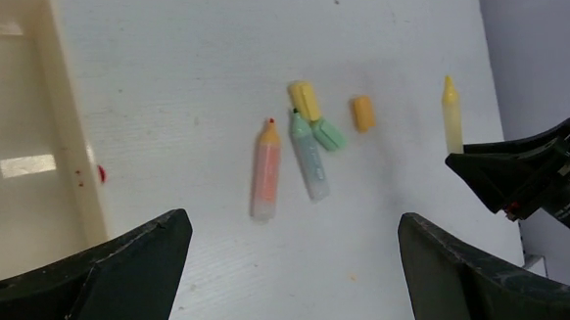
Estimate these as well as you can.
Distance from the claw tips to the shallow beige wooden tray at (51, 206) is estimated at 22.5 cm.
